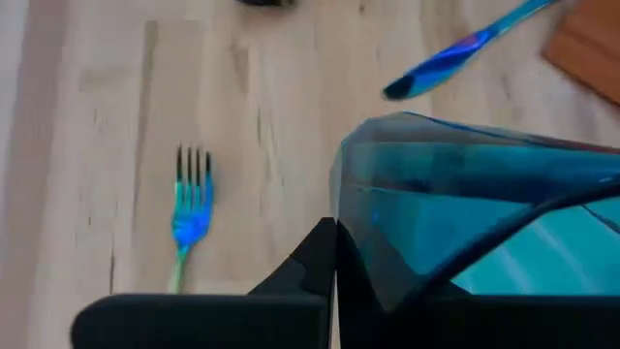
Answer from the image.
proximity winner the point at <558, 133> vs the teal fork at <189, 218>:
teal fork at <189, 218>
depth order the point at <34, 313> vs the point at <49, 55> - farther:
point at <49, 55>
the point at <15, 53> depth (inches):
8.9
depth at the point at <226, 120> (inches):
9.0
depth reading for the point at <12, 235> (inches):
8.0
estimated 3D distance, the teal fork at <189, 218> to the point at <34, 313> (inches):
4.4
